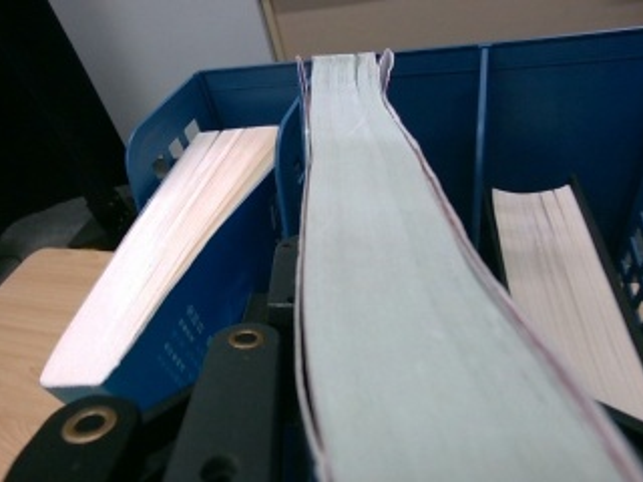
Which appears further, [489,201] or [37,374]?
[37,374]

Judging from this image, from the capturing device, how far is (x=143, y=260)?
0.187 m

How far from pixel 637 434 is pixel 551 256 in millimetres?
142

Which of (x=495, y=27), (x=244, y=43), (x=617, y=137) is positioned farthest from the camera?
(x=244, y=43)

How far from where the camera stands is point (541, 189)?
0.253 m

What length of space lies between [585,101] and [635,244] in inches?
3.24

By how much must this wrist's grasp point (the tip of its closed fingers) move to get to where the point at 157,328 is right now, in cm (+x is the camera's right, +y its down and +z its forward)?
(-7.0, 2.5, 5.4)

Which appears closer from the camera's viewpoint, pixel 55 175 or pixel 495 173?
pixel 495 173

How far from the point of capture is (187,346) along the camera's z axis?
7.34 inches

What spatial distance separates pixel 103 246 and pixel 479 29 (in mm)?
1444

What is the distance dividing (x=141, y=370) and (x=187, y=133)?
0.158 metres

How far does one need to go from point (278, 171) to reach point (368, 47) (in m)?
1.258

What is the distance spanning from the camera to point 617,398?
5.57 inches

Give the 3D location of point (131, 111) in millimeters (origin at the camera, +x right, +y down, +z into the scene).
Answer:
(-736, -502, 1666)

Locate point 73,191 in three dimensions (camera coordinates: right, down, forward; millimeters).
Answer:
(-923, -183, 1592)

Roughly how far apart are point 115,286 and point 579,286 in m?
0.190

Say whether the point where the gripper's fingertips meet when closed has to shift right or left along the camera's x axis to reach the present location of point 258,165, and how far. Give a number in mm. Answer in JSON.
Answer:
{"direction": "left", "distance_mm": 39}

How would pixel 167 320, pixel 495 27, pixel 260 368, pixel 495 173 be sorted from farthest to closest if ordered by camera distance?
pixel 495 27
pixel 495 173
pixel 167 320
pixel 260 368

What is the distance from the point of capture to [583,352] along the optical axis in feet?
0.515

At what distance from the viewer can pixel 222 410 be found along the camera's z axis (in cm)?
5.6

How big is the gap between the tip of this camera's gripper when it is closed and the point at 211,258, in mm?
100

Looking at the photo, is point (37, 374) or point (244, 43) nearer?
point (37, 374)

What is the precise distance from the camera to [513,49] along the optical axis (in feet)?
0.687

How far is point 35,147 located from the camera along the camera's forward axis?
145.4 cm

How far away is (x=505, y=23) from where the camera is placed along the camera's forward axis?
1.163 m

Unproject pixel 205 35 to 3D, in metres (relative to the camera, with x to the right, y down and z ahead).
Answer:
(-0.375, -0.668, 1.400)

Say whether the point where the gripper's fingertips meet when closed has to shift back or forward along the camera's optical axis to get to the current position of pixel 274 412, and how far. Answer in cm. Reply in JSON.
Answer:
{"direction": "back", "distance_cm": 5.7}
